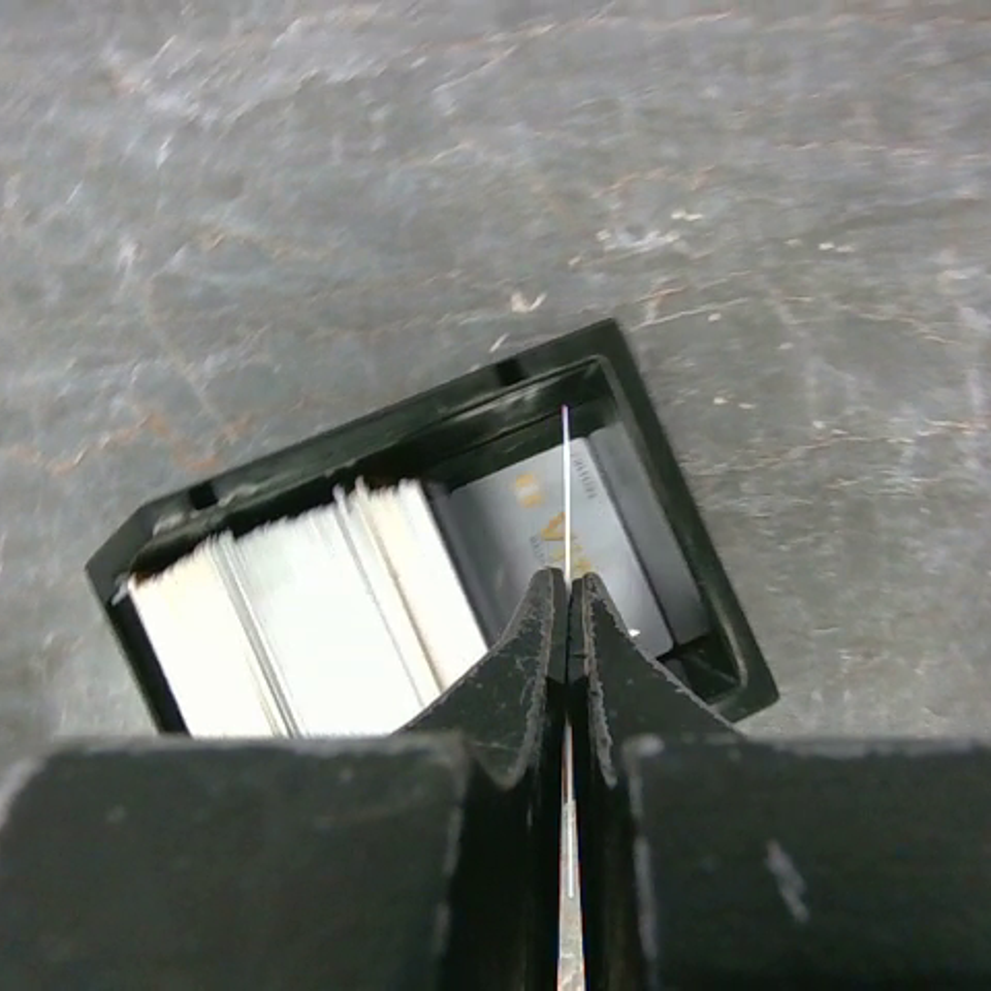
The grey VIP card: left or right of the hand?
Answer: Left
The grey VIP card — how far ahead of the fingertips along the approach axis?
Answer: Around 10.2 centimeters
